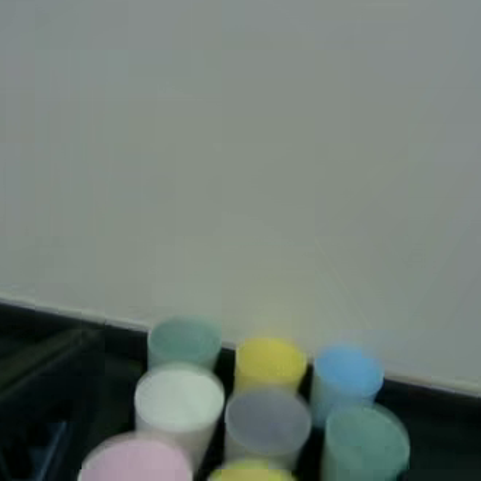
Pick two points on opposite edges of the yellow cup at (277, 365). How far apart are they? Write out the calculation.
True span ≈ 7.1 cm
Opposite edges: (236, 365), (306, 365)
Apparent span = 306 - 236 = 70 px
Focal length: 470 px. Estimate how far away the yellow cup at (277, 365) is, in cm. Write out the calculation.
Depth = focal length · true span / apparent span = 470 · 7.1 / 70 = 47.7 cm
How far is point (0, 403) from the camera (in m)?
0.069
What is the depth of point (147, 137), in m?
0.468
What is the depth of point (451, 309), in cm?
52.9
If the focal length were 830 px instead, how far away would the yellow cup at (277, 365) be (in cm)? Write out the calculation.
Depth = focal length · true span / apparent span = 830 · 7.1 / 70 = 84.2 cm
